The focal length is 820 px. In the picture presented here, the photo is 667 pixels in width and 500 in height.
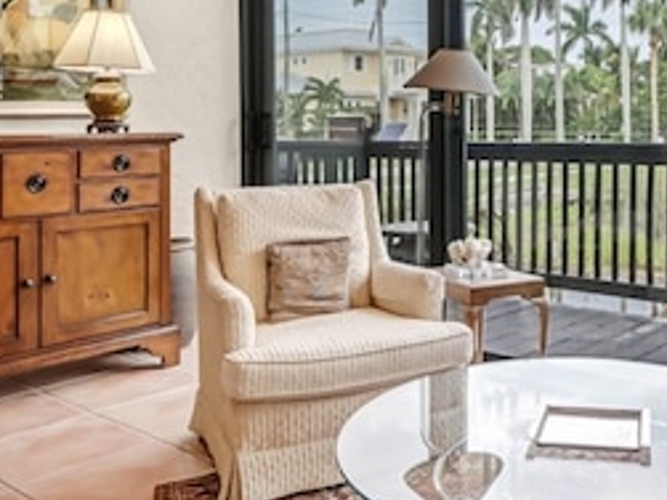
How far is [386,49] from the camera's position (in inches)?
160

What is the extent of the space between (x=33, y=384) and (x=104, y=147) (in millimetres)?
1034

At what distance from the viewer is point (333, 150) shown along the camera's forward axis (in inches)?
175

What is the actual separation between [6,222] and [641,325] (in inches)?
99.3

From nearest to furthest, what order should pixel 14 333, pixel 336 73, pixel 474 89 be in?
pixel 474 89
pixel 14 333
pixel 336 73

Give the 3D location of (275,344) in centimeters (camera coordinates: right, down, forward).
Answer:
(-15, 27, 257)

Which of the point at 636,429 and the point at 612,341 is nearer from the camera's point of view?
the point at 636,429

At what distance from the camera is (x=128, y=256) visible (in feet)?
12.8

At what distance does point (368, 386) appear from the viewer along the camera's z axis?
2.59m

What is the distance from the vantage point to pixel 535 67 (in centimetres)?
337

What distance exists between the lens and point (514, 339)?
12.2ft

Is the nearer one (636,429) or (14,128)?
(636,429)

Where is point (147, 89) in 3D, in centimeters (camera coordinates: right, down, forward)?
(-91, -84, 447)

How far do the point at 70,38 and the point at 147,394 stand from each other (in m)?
1.56

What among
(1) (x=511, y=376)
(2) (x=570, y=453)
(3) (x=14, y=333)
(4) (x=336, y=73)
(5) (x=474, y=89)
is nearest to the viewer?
(2) (x=570, y=453)

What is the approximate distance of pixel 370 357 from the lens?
2552 mm

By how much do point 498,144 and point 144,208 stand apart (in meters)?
1.58

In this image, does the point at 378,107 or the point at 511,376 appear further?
the point at 378,107

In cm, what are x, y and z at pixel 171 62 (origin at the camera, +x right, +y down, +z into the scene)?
(-81, -100, 453)

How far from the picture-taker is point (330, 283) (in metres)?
2.96

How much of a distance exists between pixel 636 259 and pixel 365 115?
1.66 m

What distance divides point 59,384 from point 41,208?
0.78 m

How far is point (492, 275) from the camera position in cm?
307
